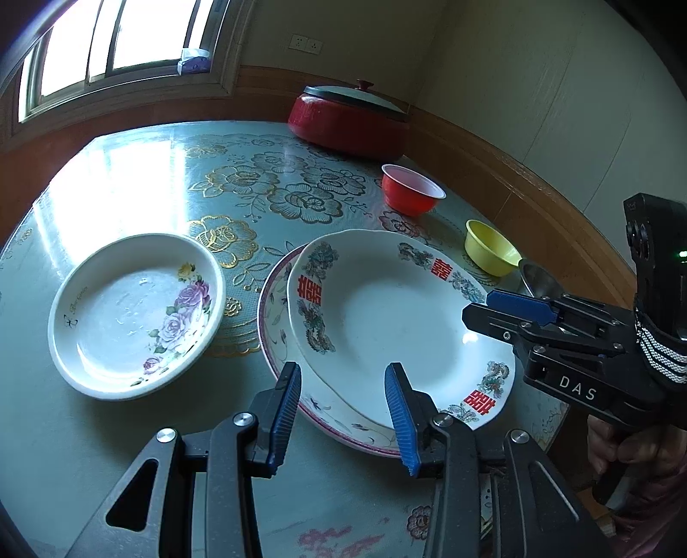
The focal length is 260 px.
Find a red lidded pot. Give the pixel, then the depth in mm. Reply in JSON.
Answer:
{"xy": [352, 122], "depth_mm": 499}

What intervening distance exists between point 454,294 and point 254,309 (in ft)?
0.618

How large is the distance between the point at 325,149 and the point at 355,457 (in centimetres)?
63.3

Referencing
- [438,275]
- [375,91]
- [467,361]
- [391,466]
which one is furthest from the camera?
[375,91]

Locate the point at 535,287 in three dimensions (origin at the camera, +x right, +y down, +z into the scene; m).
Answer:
(0.314, -0.018, 0.345)

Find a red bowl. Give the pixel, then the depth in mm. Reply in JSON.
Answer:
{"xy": [412, 195], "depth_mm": 369}

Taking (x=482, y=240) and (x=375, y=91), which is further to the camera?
(x=375, y=91)

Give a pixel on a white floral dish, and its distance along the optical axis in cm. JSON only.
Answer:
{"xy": [133, 313], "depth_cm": 15.6}

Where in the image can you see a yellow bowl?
(492, 247)

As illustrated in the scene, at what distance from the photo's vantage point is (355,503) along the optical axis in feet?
0.421

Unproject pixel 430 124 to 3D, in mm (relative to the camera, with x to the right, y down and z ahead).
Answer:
(545, -1085, 1309)

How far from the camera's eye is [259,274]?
23.5 cm

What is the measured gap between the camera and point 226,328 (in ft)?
0.615

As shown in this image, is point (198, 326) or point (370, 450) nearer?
point (370, 450)

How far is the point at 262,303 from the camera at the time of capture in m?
0.175

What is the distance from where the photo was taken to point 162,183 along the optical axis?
29.5 centimetres

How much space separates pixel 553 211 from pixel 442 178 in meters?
0.696

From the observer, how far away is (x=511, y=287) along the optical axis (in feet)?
1.227

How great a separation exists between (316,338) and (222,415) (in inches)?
3.15

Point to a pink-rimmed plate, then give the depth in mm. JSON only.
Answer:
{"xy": [275, 317], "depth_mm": 185}

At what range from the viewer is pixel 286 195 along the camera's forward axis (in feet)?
1.143

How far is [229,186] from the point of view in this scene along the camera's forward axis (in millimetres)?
328
